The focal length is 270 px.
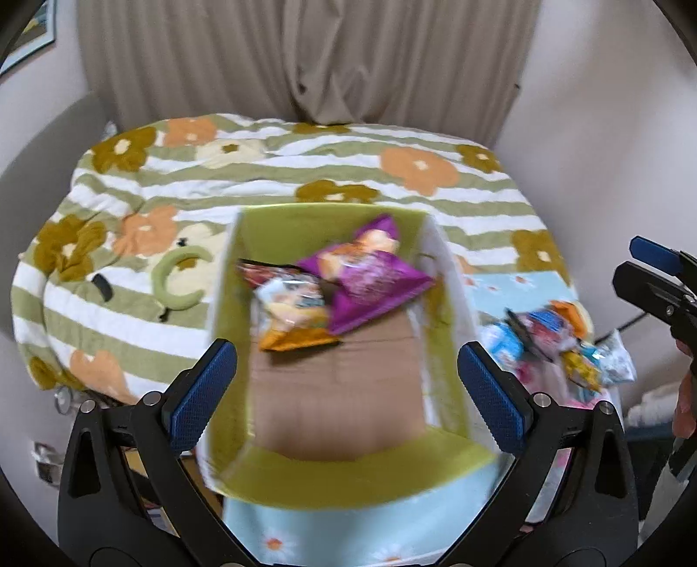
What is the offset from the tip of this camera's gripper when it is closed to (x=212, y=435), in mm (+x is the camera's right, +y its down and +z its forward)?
(-105, 94, 28)

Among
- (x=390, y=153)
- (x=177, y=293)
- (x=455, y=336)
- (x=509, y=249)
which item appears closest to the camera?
(x=455, y=336)

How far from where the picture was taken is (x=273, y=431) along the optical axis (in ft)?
0.791

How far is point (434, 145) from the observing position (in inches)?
37.81

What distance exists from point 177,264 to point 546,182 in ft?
4.250

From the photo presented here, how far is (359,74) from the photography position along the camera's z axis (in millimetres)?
822

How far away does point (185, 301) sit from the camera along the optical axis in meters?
0.501

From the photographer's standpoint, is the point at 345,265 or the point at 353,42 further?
the point at 353,42

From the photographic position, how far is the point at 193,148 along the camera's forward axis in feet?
2.396

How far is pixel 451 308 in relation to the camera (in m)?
0.265

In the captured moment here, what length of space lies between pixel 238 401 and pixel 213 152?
0.803 m

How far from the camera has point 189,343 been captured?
0.463 m

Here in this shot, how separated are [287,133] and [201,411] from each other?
3.257ft

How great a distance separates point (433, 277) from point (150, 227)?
2.357 ft

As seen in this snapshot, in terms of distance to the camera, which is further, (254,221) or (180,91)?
(180,91)

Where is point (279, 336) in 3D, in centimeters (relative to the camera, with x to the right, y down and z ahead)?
(-6.9, 6.7, 25.6)

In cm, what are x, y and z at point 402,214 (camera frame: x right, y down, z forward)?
(6.2, -6.3, 30.4)

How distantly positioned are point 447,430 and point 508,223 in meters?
0.725

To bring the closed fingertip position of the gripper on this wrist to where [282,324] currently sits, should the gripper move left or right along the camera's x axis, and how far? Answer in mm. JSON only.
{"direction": "left", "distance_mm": 65}

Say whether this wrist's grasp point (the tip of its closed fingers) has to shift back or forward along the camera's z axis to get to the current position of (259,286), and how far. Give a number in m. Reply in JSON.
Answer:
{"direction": "forward", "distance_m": 0.137}

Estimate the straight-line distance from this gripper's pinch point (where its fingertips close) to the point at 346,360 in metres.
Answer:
0.185

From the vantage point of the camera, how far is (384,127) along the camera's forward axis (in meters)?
1.000

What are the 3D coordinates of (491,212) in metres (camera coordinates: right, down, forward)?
(0.460, -0.182, 0.767)

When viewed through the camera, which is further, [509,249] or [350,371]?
[509,249]

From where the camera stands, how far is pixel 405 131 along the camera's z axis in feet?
3.307

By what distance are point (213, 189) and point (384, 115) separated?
0.775 metres

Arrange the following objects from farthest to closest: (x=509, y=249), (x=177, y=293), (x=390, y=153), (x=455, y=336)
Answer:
(x=390, y=153), (x=509, y=249), (x=177, y=293), (x=455, y=336)
